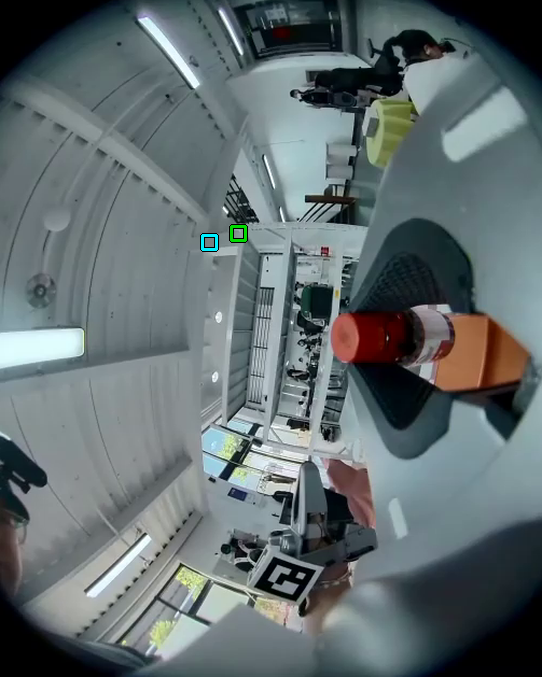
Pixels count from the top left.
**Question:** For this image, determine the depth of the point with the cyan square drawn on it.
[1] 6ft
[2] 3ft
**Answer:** 1

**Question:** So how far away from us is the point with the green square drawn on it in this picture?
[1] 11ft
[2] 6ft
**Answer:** 2

